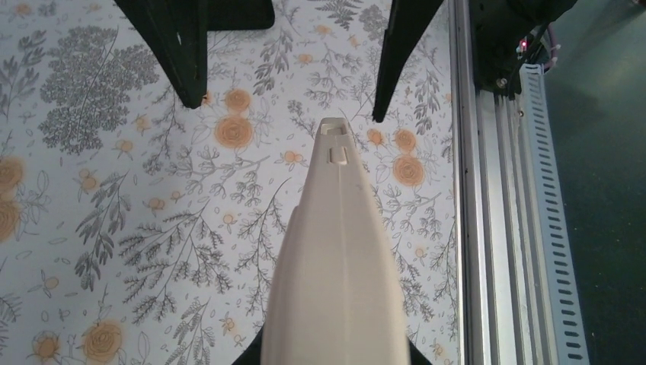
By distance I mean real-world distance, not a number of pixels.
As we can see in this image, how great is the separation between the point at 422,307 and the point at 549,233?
0.20 meters

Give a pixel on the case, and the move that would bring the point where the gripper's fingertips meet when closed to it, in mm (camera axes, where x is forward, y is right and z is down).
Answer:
(336, 252), offset (-39, 0, -22)

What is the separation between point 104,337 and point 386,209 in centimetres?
28.4

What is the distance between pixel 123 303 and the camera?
276 millimetres

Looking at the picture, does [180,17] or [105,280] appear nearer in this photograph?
[180,17]

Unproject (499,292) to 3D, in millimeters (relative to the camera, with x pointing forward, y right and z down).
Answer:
(359, 192, 122)

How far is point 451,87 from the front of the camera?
17.88 inches

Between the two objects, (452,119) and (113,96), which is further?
(452,119)

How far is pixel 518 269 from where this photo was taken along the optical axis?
0.37 meters

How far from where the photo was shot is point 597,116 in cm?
49.6

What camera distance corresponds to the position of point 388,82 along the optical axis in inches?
5.64

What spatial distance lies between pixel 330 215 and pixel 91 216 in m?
0.31

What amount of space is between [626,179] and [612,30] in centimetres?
31.2

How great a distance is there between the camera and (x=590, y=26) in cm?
57.8

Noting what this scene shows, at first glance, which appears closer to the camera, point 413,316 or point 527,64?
point 413,316

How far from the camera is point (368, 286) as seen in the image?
5.2 cm

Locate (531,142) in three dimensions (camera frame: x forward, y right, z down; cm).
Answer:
(44.7, 28.3, -5.3)

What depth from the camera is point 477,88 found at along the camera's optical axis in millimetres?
463

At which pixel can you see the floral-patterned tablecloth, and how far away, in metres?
(115, 229), 0.294 metres
